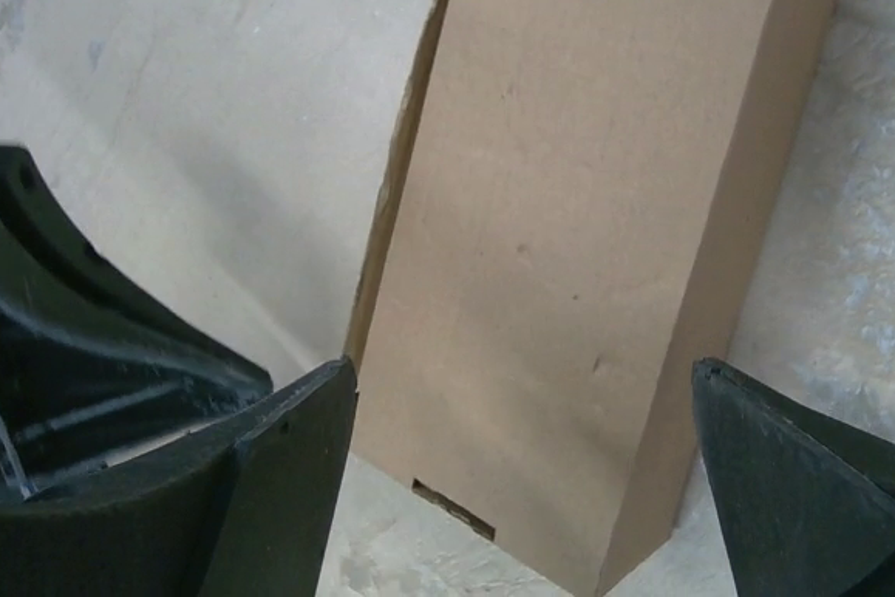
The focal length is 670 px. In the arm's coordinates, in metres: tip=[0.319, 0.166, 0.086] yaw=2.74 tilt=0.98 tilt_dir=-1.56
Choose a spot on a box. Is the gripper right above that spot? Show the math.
Box: pixel (609, 87)
Where the gripper would land: (573, 343)
Gap right in the image ≈ 0.010 m
Gap up in the image ≈ 0.063 m
Image right, in the arm's axes = (cos(yaw), sin(yaw)) = (cos(2.74), sin(2.74)) = (-0.920, 0.391)
Image up, in the arm's axes = (-sin(yaw), cos(yaw)) = (-0.391, -0.920)
Move = gap right × image right + gap up × image up = 0.010 × (-0.920, 0.391) + 0.063 × (-0.391, -0.920) = (-0.034, -0.054) m
New position = tip + move = (0.319, 0.166) + (-0.034, -0.054) = (0.285, 0.112) m
Distance to move = √((-0.034)² + (-0.054)²) = 0.064 m
Lined up (within 0.02 m)? 0.064 ≥ 0.02, so no
